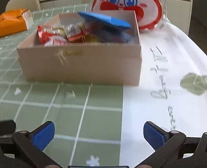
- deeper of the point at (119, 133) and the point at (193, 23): The point at (193, 23)
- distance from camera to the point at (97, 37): 266 mm
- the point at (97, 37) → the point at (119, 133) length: 172 mm
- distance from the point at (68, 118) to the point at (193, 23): 2798 mm
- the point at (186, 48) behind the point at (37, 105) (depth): 91 mm
